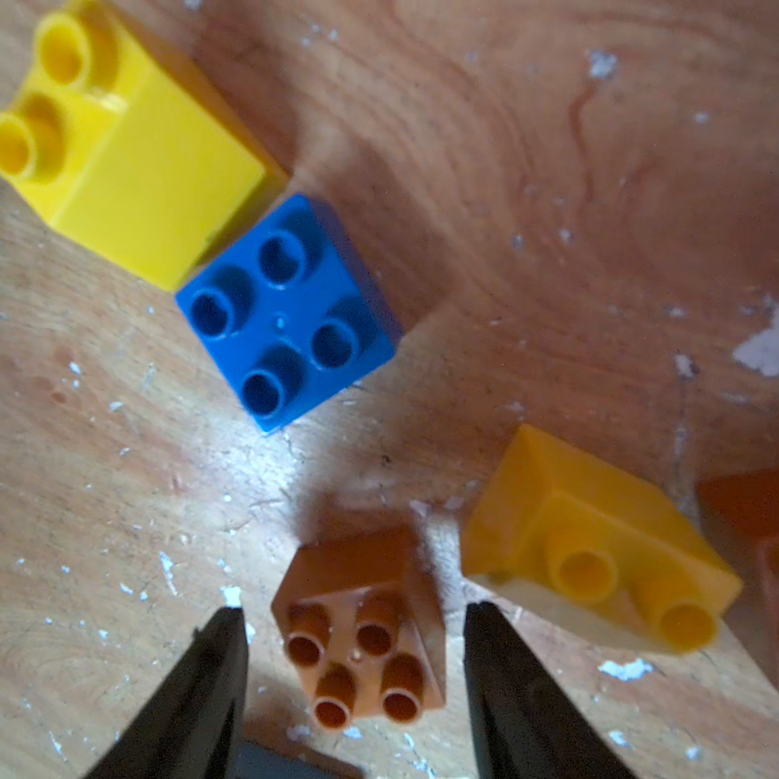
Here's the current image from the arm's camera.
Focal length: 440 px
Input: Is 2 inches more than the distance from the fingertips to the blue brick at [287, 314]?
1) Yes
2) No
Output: 2
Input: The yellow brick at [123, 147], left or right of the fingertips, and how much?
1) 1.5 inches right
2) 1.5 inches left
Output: 2
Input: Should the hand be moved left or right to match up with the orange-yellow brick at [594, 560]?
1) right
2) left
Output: 1
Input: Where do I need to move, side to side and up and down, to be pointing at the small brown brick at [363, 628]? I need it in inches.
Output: 0.1 inches right, then 0.1 inches up.
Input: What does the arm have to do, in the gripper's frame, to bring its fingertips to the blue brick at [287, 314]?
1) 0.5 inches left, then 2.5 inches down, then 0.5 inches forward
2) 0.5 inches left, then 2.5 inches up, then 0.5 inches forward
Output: 2
